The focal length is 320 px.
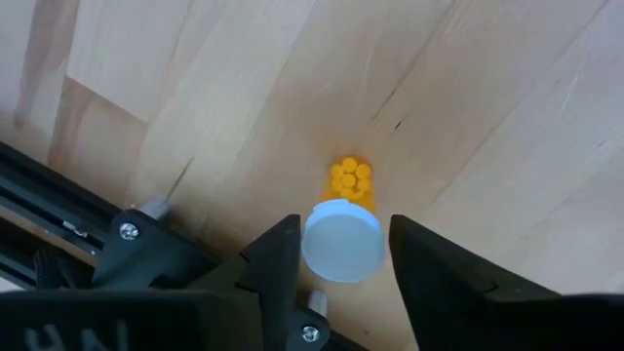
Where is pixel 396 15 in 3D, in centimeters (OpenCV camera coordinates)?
(3.3, -6.5, 12.6)

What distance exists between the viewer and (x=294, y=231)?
0.306 feet

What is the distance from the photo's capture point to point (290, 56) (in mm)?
138

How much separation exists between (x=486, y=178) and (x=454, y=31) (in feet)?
0.220

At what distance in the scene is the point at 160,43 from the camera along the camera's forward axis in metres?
0.144

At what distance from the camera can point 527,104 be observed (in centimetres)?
13.1

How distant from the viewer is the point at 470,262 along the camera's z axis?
71 mm

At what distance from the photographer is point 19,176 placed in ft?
0.551

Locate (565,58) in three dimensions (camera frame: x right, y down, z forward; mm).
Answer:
(99, -47, 123)

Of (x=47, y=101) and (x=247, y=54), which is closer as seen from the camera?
(x=247, y=54)

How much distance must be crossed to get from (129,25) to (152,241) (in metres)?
0.103

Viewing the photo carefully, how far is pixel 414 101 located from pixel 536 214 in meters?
0.082

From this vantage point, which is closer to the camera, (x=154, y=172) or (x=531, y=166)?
(x=531, y=166)

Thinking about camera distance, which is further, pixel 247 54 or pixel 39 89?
pixel 39 89

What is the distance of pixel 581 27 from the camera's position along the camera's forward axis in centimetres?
11.8

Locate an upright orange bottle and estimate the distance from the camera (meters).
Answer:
(341, 239), 0.099 meters

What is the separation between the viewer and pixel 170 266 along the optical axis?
16.3cm

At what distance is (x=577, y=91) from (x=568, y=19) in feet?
0.092
